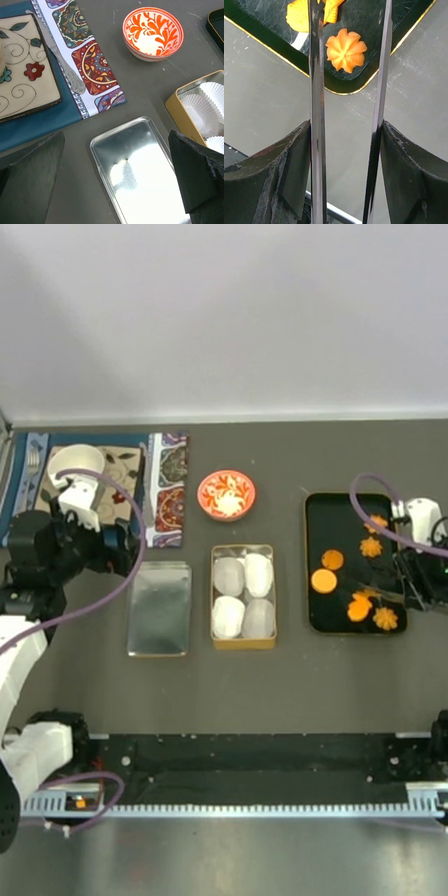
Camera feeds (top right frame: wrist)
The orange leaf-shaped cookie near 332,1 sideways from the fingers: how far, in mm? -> 14 millimeters to the left
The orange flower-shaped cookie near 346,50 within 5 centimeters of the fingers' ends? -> no
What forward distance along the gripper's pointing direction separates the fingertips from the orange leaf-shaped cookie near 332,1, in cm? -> about 12.1 centimeters
